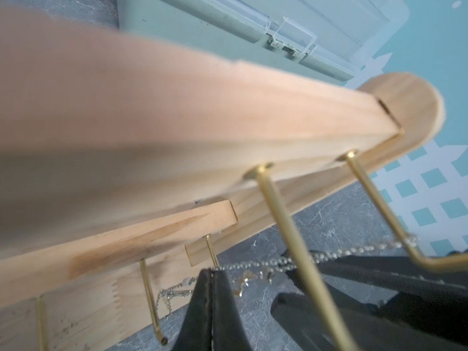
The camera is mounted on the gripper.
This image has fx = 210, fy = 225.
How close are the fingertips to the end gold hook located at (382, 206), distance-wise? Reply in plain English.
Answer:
Straight-line range from the fingertips to the end gold hook located at (382, 206): 7.1 centimeters.
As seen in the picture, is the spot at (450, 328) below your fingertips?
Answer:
Yes.
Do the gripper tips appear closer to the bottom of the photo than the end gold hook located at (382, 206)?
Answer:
Yes.
